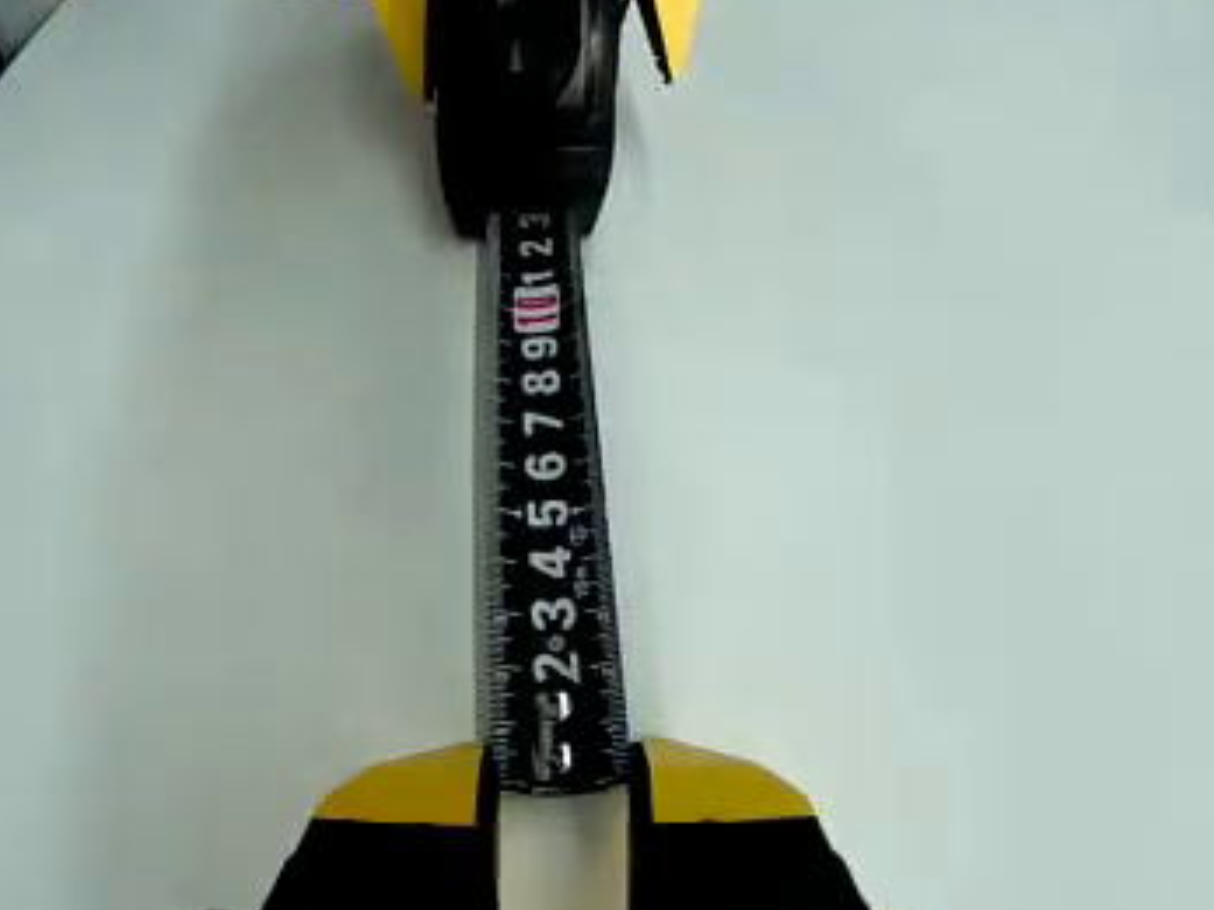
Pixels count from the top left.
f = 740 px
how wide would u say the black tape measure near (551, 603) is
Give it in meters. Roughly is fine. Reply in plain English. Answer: From the image, the width of the black tape measure near (551, 603) is estimated at 0.02 m.
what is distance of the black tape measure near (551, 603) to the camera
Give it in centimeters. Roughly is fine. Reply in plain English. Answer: From where the picture was taken, the black tape measure near (551, 603) is about 13 cm away.
